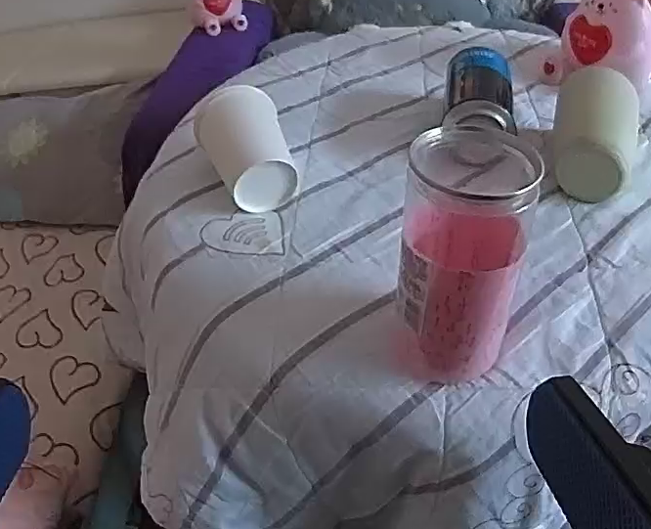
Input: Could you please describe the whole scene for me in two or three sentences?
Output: A white quilt with grey stripes is spread out, and on it are a clear container of pink liquid, a white cup, a pale green cup and a dark can with a blue band. Pink plush toys with red hearts sit towards the back, and heart-patterned fabric shows on the left. Dark gripper parts reach in at the lower edges of the view.
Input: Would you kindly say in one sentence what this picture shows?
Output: It shows several drink containers and cups resting on a striped quilt, with pink plush toys in the background.
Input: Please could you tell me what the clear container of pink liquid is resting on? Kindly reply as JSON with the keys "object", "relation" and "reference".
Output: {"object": "clear container of pink liquid", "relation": "on", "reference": "striped quilt"}
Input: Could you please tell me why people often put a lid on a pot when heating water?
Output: A lid keeps the heat in, so the water boils sooner.
Input: Which is more close to camera, the striped quilt at column 630, row 288 or the pink rabbit toy at column 606, row 34?
Output: striped quilt
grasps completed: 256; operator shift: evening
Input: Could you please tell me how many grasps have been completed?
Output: 256 grasps have been completed.
